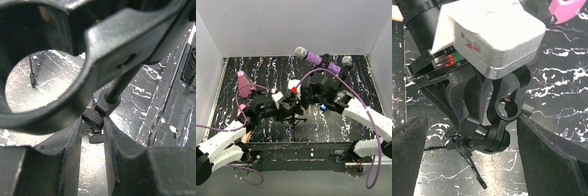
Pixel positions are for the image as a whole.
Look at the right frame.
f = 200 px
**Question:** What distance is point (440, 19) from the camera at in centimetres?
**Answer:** Point (440, 19) has a depth from the camera of 11.9 cm.

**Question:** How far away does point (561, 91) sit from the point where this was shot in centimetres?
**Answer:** The depth of point (561, 91) is 45.7 cm.

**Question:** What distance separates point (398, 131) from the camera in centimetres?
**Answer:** The camera sees point (398, 131) at a depth of 10.3 cm.

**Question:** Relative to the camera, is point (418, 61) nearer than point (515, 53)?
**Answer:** No.

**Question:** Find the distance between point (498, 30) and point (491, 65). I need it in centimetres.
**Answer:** A straight line from point (498, 30) to point (491, 65) would be 1.9 cm long.

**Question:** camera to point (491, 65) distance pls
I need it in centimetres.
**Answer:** The depth of point (491, 65) is 11.3 cm.

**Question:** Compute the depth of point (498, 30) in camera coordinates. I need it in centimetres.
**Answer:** Along the camera's viewing axis, point (498, 30) is 10.4 cm out.

